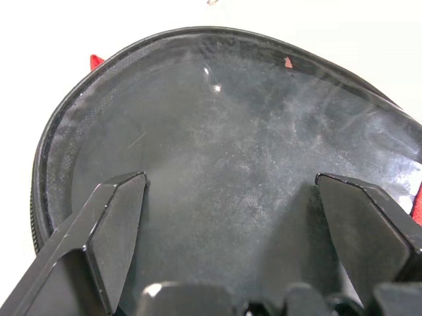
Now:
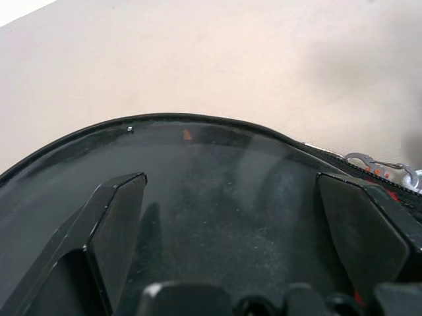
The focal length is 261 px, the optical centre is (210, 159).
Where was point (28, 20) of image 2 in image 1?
out of view
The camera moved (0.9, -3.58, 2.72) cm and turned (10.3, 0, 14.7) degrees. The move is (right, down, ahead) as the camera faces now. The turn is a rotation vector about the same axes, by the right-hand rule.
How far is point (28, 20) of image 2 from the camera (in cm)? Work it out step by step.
Match in image 1: out of view, so can't triangulate
Estimated depth ≈ 36.2 cm
